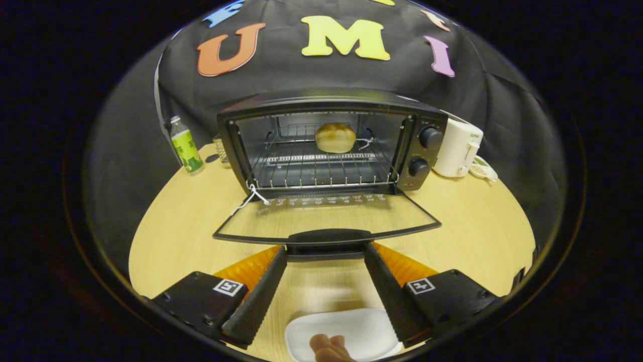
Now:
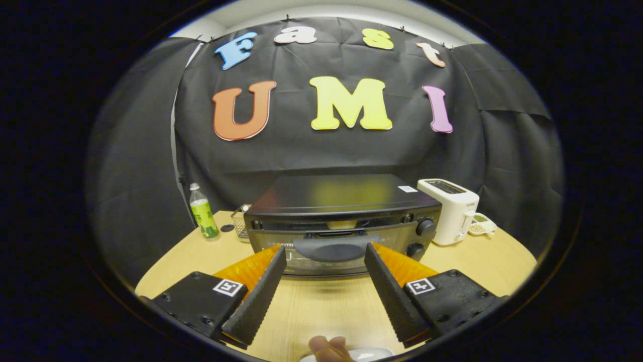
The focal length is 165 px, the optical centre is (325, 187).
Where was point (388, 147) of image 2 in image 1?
[385, 74]
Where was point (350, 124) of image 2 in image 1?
[345, 52]
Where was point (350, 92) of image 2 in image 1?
[346, 28]
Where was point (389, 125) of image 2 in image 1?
[386, 57]
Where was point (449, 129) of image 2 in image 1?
[451, 74]
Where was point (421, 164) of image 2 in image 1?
[420, 96]
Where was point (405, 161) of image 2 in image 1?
[404, 89]
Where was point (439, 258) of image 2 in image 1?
[440, 189]
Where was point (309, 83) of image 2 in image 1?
[300, 21]
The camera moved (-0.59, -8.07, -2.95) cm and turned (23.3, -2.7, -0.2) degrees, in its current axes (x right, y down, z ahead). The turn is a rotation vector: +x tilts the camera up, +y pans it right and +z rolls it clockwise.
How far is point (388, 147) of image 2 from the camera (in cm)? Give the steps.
Same point in image 1: (385, 74)
Lens distortion: too large to triangulate
Depth ≈ 62.7 cm
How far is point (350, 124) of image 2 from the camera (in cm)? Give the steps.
Same point in image 1: (345, 52)
Lens distortion: too large to triangulate
Depth ≈ 61.7 cm
